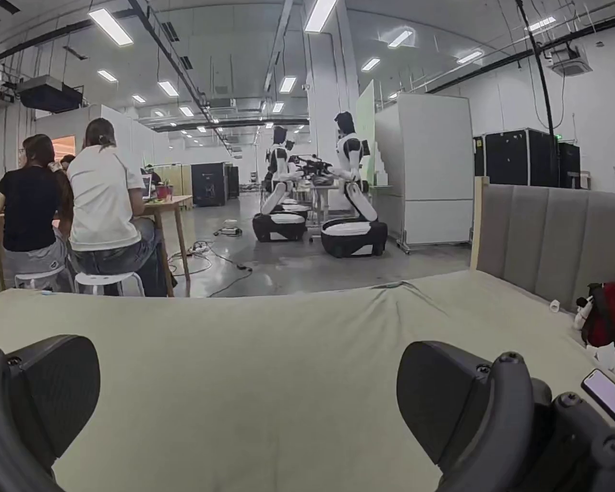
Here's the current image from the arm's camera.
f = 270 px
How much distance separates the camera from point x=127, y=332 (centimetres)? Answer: 59.4 cm
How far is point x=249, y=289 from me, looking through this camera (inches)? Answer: 83.0 in
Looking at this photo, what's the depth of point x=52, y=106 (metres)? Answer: 3.876 m
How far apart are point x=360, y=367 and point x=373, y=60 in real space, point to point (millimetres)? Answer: 7818 mm
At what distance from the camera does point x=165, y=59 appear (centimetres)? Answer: 506.1 cm
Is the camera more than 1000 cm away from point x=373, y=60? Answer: no
